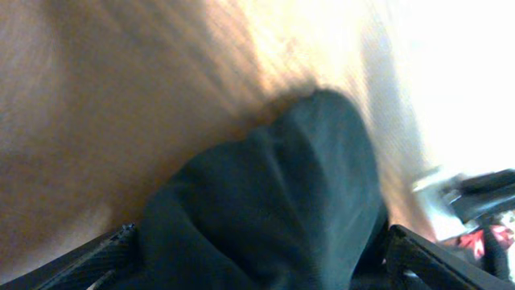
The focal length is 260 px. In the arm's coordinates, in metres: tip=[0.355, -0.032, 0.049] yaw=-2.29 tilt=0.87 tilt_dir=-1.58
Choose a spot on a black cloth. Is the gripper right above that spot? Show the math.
Black cloth: pixel (282, 210)
Where the gripper would land: (229, 228)
Gap right in the picture ~ 0.023 m
Gap up in the picture ~ 0.006 m
Picture right, in the arm's axes = (cos(yaw), sin(yaw)) = (cos(-2.29), sin(-2.29)) = (-0.659, -0.752)
Picture up, in the arm's axes = (-sin(yaw), cos(yaw)) = (0.752, -0.659)
Move = gap right * picture right + gap up * picture up = 0.023 * (-0.659, -0.752) + 0.006 * (0.752, -0.659) = (-0.011, -0.021) m
New position = tip + move = (0.355, -0.032) + (-0.011, -0.021) = (0.344, -0.053) m
Distance to move = sqrt((-0.011)**2 + (-0.021)**2) = 0.024 m
Lined up (within 0.02 m)? 0.024 >= 0.02, so no
